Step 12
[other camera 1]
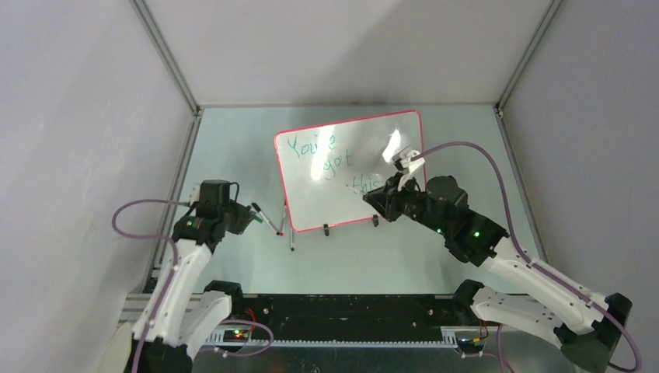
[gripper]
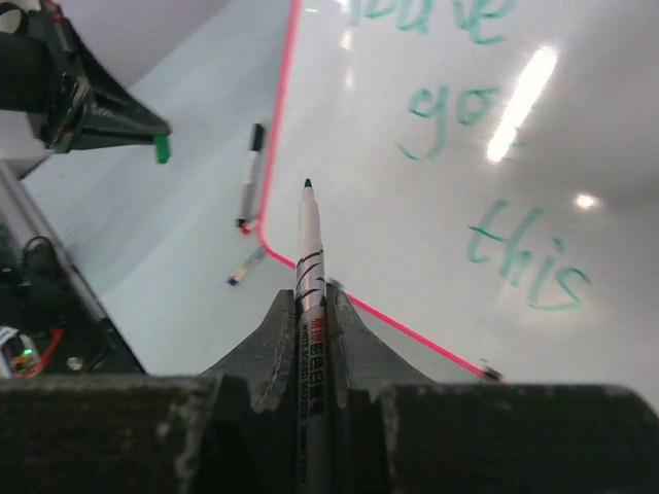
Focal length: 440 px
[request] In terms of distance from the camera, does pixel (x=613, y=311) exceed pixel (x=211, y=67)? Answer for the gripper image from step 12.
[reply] No.
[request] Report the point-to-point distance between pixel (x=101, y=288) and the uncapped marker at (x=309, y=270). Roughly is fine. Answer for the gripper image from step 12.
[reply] 45 cm.
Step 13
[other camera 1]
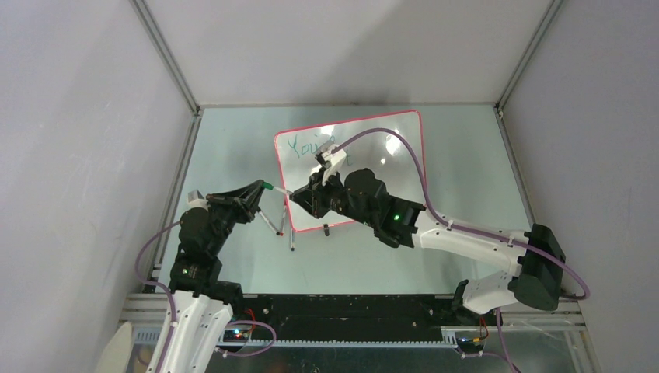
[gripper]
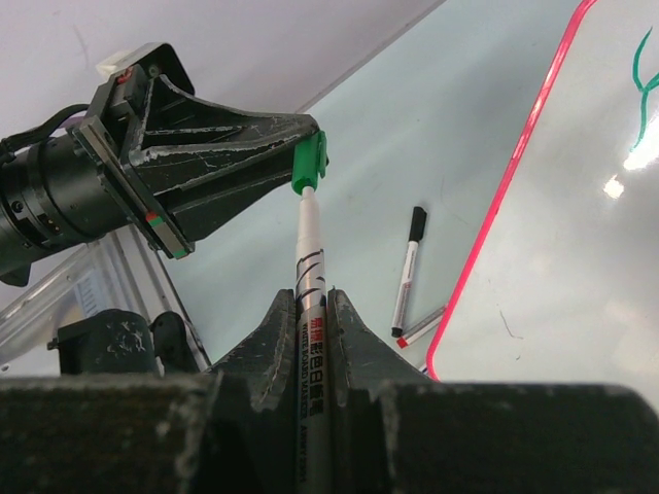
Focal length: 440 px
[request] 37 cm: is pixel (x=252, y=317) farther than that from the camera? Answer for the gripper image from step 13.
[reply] Yes.
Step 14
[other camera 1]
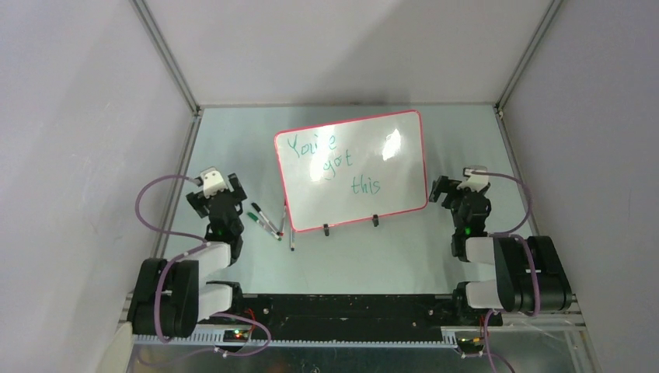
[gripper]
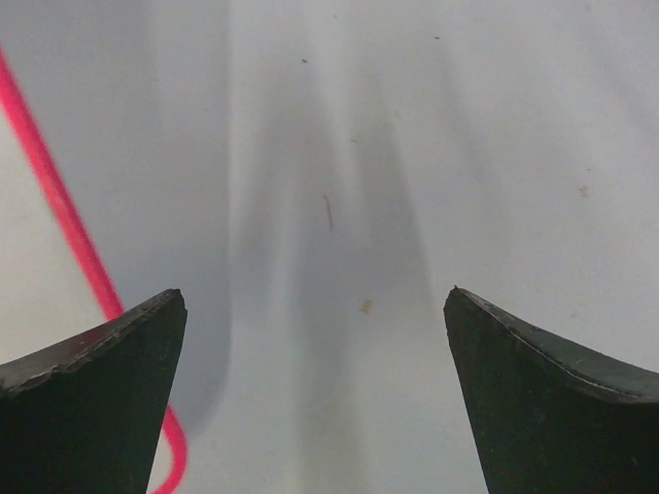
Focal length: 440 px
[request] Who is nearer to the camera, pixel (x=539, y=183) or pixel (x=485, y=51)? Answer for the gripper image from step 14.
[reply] Pixel (x=539, y=183).
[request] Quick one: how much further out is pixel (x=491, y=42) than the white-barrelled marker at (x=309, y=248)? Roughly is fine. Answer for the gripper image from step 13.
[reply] 41 cm.
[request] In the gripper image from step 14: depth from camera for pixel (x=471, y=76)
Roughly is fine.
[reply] 29 cm.
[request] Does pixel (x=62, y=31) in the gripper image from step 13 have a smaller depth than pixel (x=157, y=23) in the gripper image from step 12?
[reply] Yes.
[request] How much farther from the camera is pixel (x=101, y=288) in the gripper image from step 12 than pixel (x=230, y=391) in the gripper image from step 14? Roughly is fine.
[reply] 30 cm.
